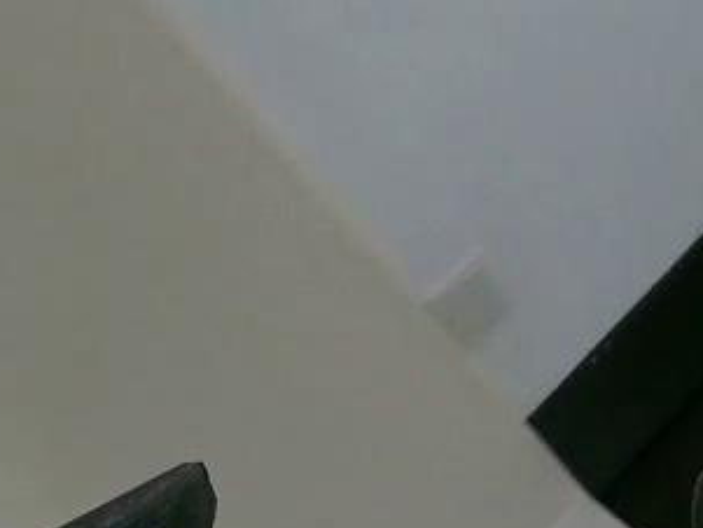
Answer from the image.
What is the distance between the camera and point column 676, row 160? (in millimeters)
1055 millimeters
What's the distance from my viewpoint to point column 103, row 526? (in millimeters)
115 millimeters
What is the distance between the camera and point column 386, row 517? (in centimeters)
101.1 centimeters
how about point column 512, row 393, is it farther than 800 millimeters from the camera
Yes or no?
Yes
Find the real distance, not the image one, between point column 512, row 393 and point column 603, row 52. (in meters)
0.395 meters
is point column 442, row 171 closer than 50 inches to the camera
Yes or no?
Yes
